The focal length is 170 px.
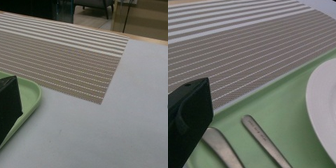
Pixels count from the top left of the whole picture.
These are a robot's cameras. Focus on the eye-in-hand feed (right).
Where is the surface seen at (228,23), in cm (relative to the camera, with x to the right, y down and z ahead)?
(-4.6, -12.3, 36.2)

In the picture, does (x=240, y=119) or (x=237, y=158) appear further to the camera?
(x=240, y=119)

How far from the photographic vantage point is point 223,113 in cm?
19.3

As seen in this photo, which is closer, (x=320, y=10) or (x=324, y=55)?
(x=324, y=55)

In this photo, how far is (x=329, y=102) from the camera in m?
0.20

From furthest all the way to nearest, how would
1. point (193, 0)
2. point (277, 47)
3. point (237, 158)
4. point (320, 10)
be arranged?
point (320, 10)
point (193, 0)
point (277, 47)
point (237, 158)

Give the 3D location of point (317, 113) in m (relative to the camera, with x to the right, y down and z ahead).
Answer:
(0.067, 0.030, 0.171)

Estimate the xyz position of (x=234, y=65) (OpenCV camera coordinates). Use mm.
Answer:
(-25, -28, 268)

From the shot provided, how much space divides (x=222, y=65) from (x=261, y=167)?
0.16m

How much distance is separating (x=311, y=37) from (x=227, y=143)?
0.925ft

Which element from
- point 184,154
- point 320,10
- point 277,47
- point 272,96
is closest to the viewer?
point 184,154

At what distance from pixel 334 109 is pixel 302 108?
40mm

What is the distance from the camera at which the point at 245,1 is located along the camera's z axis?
18.29 inches

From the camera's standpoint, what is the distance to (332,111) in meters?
0.20

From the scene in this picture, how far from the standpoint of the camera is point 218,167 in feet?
0.52

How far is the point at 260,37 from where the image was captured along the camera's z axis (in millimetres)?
334

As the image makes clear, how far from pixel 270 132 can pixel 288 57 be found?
0.490 feet

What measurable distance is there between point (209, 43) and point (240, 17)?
12.1 cm

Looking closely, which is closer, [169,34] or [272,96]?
[272,96]

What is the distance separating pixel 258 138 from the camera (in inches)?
7.08

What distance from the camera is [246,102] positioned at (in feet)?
0.69

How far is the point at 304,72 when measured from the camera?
0.856 feet

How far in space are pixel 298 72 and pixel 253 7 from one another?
261 mm
